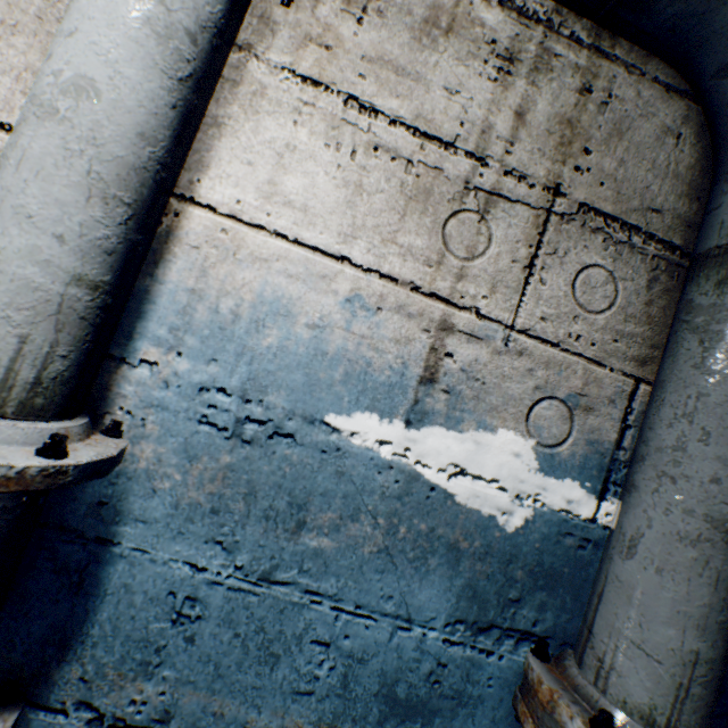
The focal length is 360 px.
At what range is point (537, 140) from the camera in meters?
0.83

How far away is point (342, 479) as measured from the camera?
0.75 metres

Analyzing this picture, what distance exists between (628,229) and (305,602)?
1094 mm

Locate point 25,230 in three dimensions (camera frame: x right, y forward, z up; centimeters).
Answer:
(-48, 52, 19)

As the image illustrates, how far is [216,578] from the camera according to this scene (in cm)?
72

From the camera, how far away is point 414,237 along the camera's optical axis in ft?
2.59

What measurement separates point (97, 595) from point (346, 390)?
2.00 ft

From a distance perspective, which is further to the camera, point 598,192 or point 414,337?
point 598,192

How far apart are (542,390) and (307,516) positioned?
1.89 ft

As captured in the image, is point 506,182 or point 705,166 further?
point 705,166

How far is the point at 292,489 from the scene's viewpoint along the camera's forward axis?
74 cm

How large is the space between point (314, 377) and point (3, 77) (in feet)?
2.70

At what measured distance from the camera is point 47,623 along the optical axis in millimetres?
677

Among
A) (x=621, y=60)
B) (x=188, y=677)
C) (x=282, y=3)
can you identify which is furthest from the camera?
(x=621, y=60)

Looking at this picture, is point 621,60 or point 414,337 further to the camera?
point 621,60

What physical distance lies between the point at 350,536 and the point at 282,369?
37 centimetres

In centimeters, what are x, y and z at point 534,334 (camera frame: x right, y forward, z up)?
(38, 82, 7)

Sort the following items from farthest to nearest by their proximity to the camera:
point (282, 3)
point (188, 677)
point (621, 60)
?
1. point (621, 60)
2. point (282, 3)
3. point (188, 677)

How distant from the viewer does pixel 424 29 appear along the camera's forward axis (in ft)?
2.61

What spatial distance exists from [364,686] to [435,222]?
3.23 feet

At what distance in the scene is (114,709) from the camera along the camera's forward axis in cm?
69

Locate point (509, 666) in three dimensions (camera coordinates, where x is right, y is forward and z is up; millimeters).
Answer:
(313, 786, -652)

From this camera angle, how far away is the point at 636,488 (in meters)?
0.75
